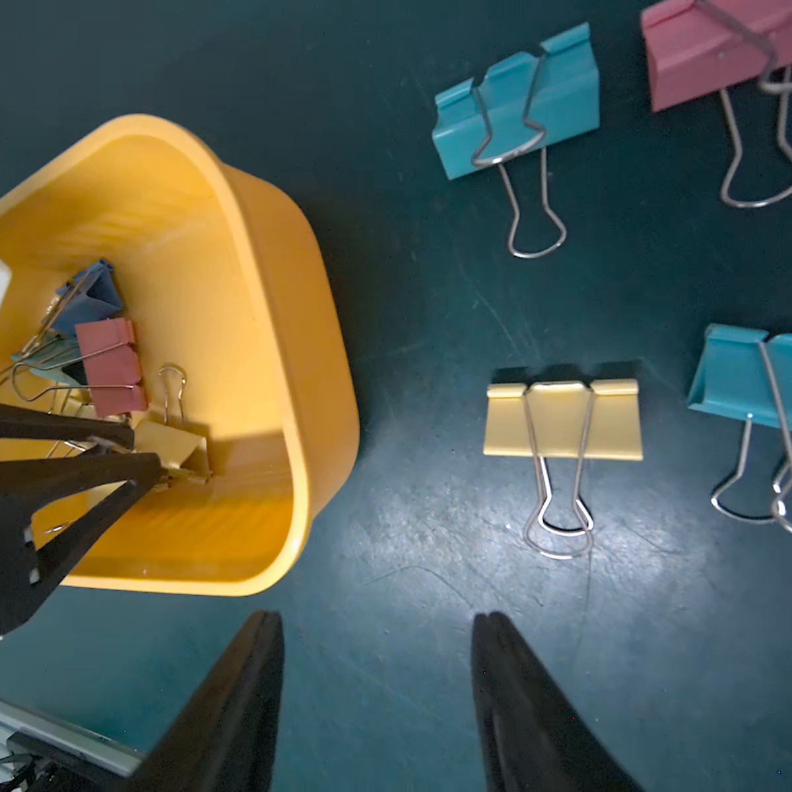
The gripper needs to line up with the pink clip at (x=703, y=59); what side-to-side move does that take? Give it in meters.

Right 0.095 m

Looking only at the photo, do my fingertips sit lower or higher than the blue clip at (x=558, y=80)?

Lower

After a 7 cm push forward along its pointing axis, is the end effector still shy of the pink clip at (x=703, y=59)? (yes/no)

Yes

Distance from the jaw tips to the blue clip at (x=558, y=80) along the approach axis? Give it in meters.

0.102 m

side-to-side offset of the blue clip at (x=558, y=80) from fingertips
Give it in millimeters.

Right 59 mm

